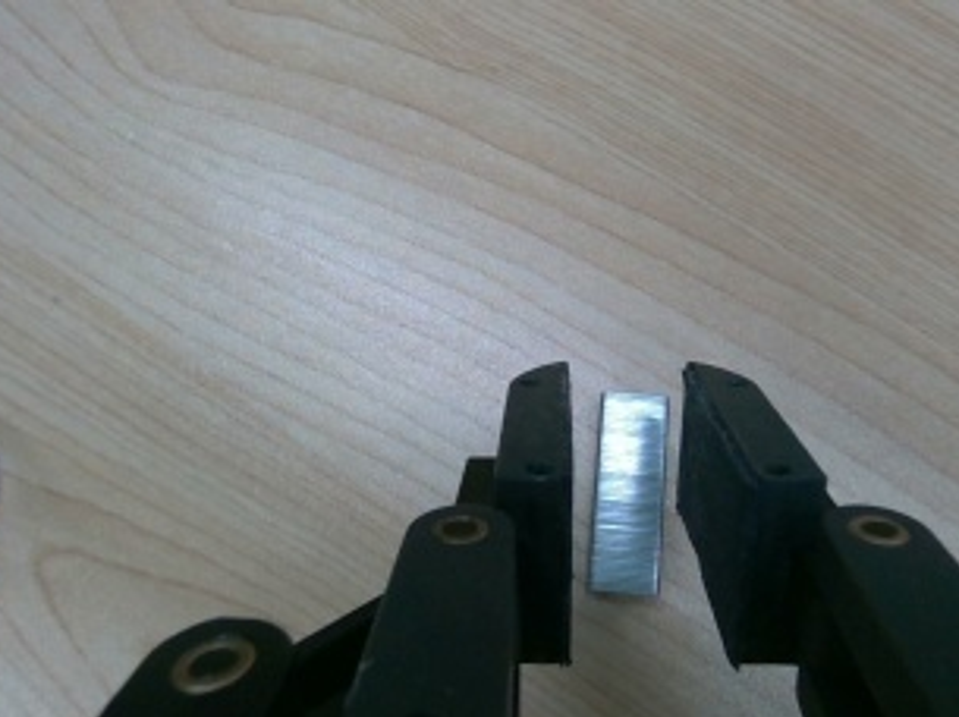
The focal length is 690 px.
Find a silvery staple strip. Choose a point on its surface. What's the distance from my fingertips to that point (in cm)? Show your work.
Where the fingertips would meet: at (621, 416), depth ≈ 11.2 cm
Silvery staple strip: at (630, 451), depth ≈ 12.2 cm
Ahead = object depth − fingertip depth = 12.2 − 11.2 = 1.0 cm
Right of the fingertips ≈ 0.2 cm
Down from the fingertips ≈ 0.7 cm
Total distance = √(ahead² + right² + down²) = √(1.0² + 0.2² + 0.7²) = 1.2 cm
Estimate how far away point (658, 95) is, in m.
0.15
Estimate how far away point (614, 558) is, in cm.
11.8
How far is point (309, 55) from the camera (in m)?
0.15
